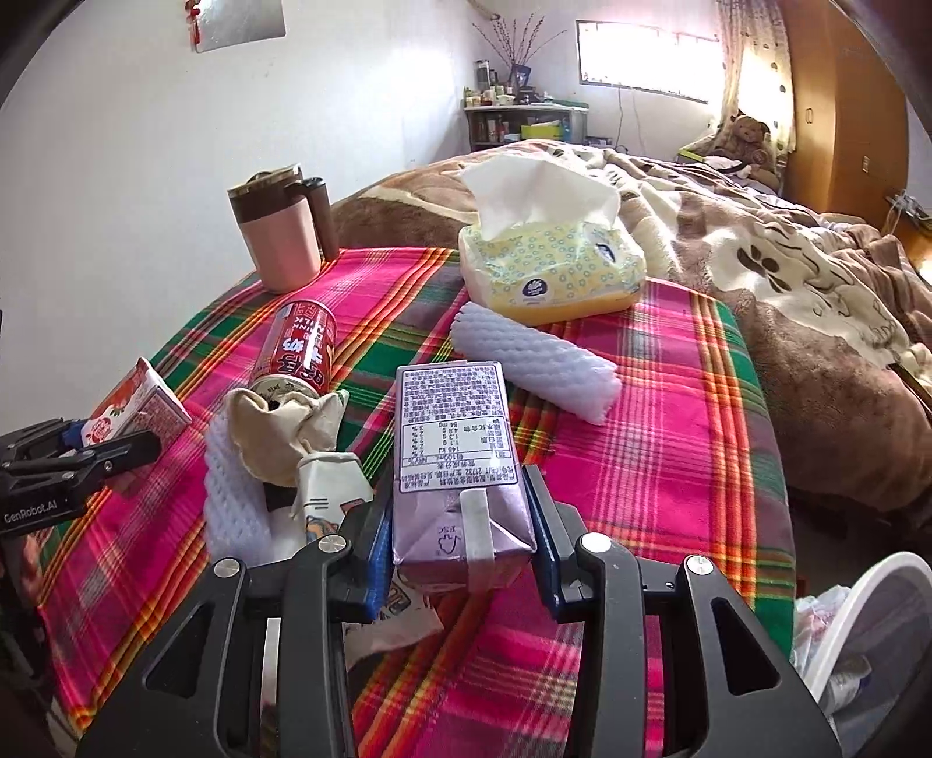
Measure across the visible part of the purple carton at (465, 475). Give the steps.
True size ≈ 3.5 cm
Edge pixels: (394, 477), (520, 475)
Apparent size = √((520 − 394)² + (477 − 475)²) = 126 px
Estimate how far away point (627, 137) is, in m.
1.783
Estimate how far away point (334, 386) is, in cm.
23.9
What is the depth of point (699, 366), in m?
0.214
